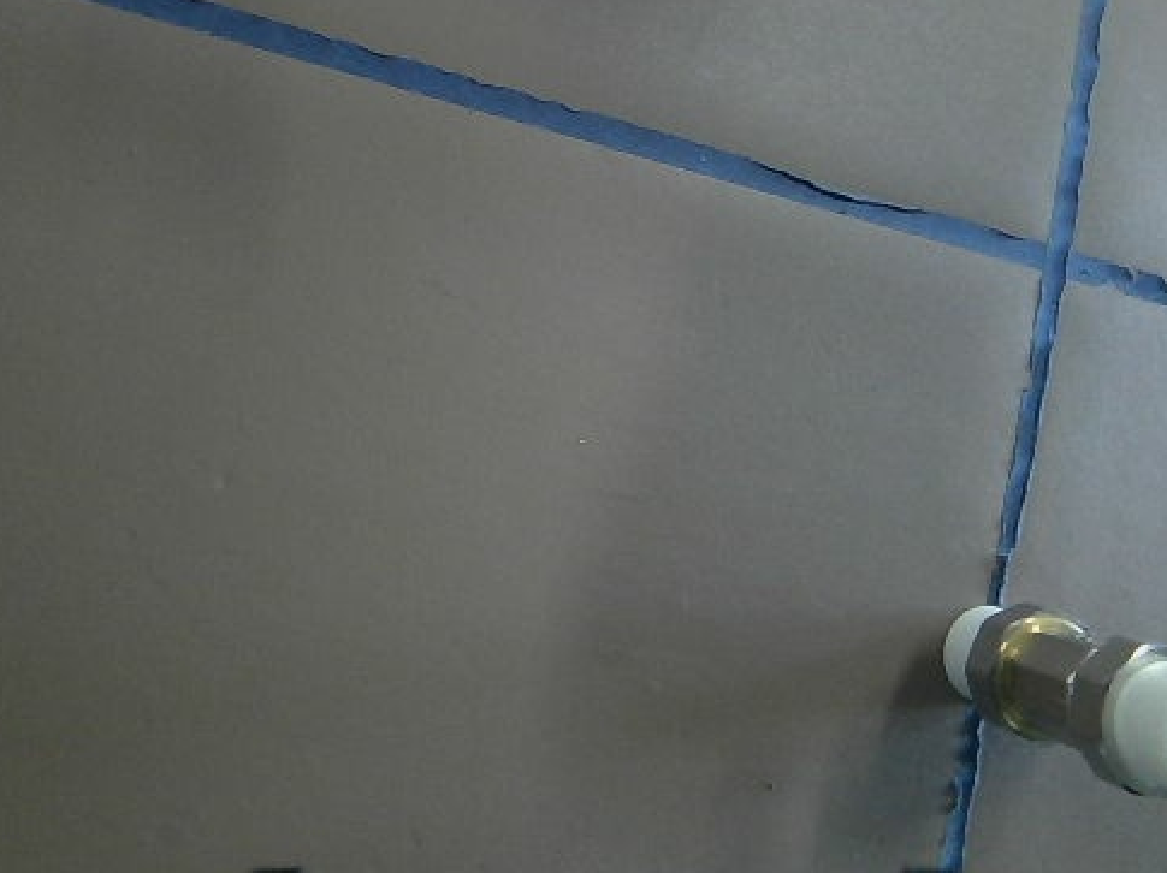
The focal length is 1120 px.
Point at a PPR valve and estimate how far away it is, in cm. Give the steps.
Position in the image: (1156, 722)
Edge pixels: (1090, 763), (1124, 638)
Size in pixels = √((1124 - 1090)² + (763 - 638)²) = 130 px
Physical size ≈ 3.5 cm
Distance from the camera = focal length · physical size / size in pixels = 1120 · 3.5 / 130 = 30.2 cm
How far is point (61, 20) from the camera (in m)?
0.34
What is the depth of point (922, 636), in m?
0.38
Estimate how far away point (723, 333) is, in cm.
37.0
